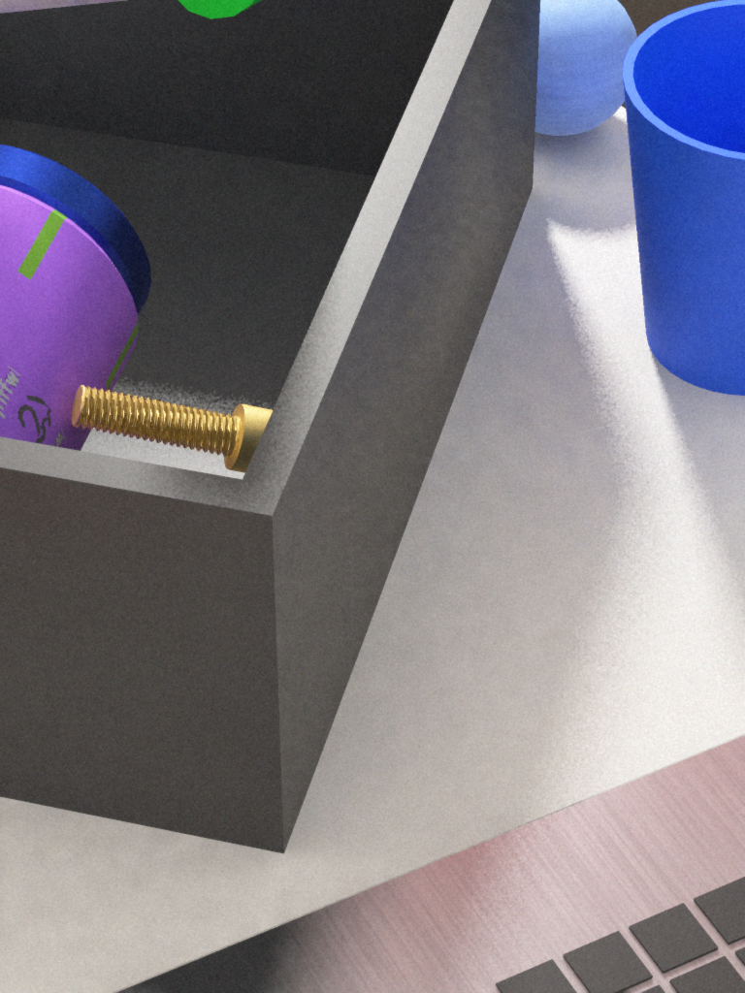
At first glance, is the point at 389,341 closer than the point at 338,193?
Yes

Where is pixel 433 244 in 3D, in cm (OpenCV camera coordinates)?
(1.7, -7.0, 81.7)

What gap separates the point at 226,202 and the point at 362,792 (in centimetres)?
26.2

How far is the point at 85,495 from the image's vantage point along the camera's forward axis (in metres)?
0.691

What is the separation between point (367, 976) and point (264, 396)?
23.2cm

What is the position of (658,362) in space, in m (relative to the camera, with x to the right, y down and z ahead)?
(0.089, -0.042, 0.907)

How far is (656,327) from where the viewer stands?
2.943 feet

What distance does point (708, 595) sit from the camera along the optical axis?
2.724 feet

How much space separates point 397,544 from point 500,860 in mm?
130

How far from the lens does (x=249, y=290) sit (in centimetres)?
92.9

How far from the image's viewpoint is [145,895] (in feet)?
2.460

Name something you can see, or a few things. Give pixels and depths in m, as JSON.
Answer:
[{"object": "bolt", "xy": [174, 424], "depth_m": 0.798}]

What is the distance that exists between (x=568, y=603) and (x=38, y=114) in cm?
28.6

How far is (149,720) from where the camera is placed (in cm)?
73.9

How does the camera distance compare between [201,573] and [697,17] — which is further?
[697,17]

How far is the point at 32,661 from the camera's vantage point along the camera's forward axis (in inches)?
28.95

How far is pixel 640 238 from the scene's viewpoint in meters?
0.881

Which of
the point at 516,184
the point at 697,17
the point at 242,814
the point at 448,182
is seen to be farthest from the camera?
the point at 516,184
